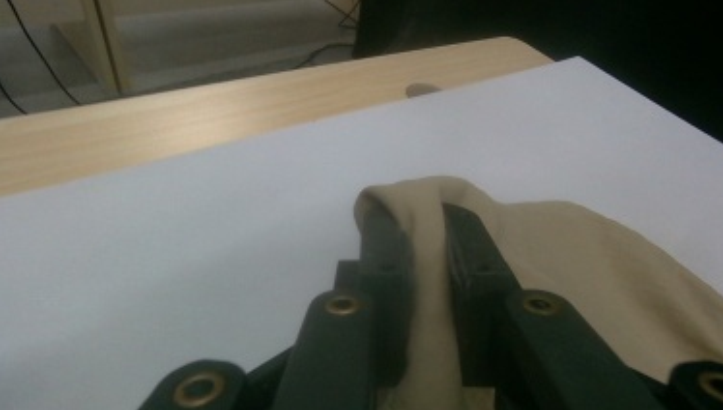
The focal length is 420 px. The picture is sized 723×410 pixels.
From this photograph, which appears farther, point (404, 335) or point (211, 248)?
point (211, 248)

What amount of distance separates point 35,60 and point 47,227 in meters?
1.467

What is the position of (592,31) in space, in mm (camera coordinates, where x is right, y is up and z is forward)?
(583, 437, 1038)

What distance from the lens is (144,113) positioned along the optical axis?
325mm

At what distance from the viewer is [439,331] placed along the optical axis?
0.083m

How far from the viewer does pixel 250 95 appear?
1.203ft

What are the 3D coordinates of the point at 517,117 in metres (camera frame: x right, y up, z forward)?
(0.148, 0.083, 0.393)

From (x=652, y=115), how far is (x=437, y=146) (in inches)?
11.82

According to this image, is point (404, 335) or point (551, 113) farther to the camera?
point (551, 113)

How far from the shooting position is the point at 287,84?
15.38 inches

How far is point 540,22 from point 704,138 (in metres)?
0.844

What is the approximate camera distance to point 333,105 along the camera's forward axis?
1.251 feet

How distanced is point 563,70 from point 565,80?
1.03 inches

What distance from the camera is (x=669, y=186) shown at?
36.4 cm

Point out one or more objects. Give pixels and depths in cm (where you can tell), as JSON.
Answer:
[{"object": "wooden edge strip", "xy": [161, 117], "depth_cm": 32.6}, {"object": "fabric", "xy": [565, 262]}]

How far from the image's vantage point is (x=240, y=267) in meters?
0.224

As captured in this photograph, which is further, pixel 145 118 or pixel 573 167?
pixel 573 167

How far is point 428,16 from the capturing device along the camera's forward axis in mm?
1378
